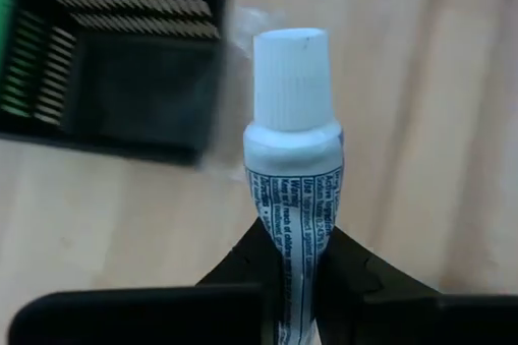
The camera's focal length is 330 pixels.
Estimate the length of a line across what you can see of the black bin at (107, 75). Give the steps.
True span ≈ 14.8 cm
Edges: (4, 47), (219, 78)
Span in the image = √((219 − 4)² + (78 − 47)²) = 217 px
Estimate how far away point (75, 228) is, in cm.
26.1
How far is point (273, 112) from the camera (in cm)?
7.5
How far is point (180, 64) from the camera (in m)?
0.26
